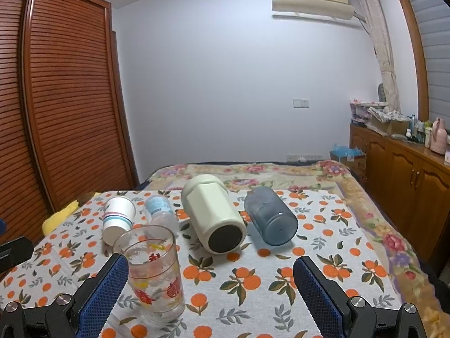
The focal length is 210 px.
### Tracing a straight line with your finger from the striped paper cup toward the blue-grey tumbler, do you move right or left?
right

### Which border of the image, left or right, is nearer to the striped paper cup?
left

